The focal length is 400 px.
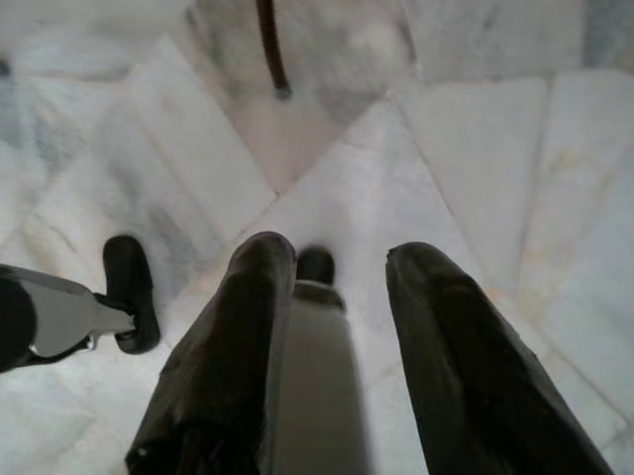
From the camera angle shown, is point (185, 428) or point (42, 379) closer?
point (185, 428)

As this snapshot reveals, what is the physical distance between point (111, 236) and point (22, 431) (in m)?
0.383

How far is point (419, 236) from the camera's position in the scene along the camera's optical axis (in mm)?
627

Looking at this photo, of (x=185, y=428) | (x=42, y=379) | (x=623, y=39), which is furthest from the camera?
(x=42, y=379)

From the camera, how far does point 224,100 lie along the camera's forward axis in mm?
631

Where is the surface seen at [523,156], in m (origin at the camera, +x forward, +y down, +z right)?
(0.614, -0.127, 0.322)

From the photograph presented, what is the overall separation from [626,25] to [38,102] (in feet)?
3.094

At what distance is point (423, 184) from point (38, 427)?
0.778 meters

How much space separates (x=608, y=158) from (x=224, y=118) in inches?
24.06

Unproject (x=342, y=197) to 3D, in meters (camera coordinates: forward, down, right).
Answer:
(0.629, -0.063, 0.038)

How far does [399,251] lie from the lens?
0.107 metres

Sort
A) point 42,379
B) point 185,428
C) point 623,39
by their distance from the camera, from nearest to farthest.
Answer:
point 185,428
point 623,39
point 42,379

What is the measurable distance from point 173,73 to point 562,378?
80.4cm

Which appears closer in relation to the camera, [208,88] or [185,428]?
[185,428]

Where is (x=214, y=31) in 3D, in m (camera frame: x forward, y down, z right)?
(0.623, -0.330, -0.167)

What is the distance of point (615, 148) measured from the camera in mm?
610

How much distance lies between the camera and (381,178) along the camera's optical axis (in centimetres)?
62.4

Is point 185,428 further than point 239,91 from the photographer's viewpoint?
No

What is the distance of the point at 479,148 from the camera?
615 millimetres

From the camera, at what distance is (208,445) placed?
0.287 feet

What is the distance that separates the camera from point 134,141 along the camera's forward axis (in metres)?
0.643

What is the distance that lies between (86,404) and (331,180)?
566 mm

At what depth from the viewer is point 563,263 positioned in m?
0.624
